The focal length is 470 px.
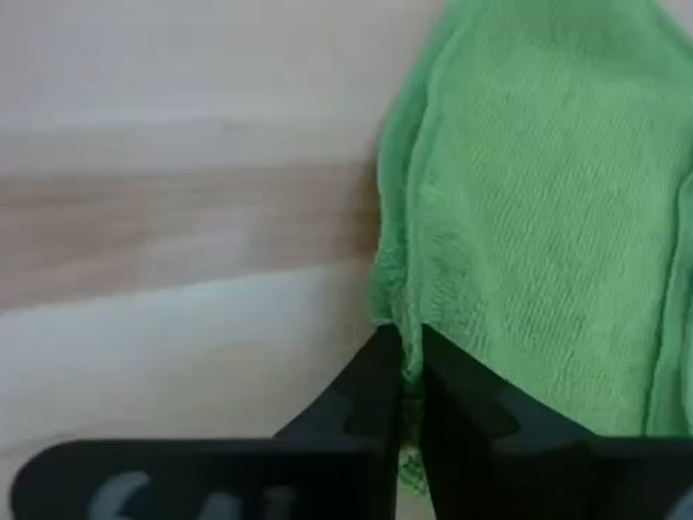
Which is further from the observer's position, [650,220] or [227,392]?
[650,220]

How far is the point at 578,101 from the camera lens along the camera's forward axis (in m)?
0.157

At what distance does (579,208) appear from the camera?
0.149 m

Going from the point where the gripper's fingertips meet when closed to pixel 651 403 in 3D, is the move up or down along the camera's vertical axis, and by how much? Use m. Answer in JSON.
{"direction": "down", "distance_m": 0.025}

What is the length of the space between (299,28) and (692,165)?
5.76 inches

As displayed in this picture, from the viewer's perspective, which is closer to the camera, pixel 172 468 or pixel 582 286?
pixel 172 468

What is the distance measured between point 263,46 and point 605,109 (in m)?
0.117

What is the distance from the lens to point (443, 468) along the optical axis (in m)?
0.075

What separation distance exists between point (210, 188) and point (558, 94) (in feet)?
0.387

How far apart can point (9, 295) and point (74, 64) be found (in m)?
0.059

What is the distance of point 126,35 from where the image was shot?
124 mm

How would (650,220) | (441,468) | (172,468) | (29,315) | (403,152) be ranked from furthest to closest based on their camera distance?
(650,220), (403,152), (29,315), (441,468), (172,468)

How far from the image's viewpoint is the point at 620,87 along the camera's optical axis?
16.4 cm

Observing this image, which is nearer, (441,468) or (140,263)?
(441,468)

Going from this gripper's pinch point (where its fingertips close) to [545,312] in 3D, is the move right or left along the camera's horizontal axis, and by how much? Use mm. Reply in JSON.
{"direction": "right", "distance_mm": 47}

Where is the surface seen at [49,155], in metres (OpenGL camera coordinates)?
(-0.071, 0.025, -0.114)

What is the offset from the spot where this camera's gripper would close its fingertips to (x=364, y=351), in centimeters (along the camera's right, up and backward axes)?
(-0.9, 0.3, 2.0)

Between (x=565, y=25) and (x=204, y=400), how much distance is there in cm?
16.5

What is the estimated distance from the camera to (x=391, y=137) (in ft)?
0.445

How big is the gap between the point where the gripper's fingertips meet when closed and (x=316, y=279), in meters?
0.032

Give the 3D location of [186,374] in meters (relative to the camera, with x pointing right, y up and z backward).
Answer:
(-0.039, -0.028, -0.114)

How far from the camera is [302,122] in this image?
0.135 meters

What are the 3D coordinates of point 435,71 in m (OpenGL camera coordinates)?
(0.027, 0.058, -0.143)

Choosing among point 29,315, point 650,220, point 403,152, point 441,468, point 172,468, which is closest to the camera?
point 172,468

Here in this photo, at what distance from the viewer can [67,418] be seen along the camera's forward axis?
10.5 centimetres

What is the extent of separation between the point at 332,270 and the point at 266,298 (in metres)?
0.020

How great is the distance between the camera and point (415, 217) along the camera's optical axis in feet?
0.418
